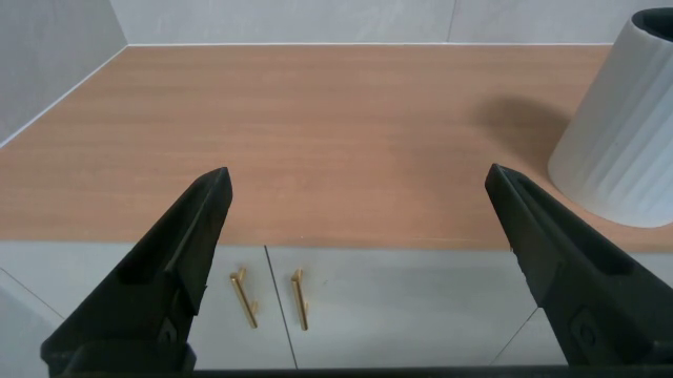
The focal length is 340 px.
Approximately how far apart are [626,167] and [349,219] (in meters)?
0.314

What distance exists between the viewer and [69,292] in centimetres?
54.9

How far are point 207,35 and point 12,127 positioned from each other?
0.453m

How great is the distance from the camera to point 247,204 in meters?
0.442

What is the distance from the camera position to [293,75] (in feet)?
2.387

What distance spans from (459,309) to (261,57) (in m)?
0.679

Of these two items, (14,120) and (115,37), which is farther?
(115,37)

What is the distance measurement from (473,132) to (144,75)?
0.682 m

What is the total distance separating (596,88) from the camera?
384mm

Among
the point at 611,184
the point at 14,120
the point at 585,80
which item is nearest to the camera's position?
the point at 611,184

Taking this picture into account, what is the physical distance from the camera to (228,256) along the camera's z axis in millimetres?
454

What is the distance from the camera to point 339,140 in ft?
1.794

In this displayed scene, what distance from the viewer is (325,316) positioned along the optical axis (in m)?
0.589

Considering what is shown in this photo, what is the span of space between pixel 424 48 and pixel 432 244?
617 millimetres

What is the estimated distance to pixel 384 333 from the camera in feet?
2.094

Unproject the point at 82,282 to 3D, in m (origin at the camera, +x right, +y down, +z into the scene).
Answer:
(-0.396, 0.138, 0.523)

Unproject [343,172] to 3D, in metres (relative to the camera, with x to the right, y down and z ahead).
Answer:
(0.008, -0.030, 0.487)

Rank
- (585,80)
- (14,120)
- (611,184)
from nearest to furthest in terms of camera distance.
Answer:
(611,184) → (14,120) → (585,80)

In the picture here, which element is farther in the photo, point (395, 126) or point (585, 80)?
point (585, 80)

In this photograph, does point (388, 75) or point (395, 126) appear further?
point (388, 75)

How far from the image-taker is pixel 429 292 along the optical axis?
1.692ft

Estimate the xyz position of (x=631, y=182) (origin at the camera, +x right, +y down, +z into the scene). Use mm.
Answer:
(330, -13, 381)

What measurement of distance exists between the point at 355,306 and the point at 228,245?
24.0 cm
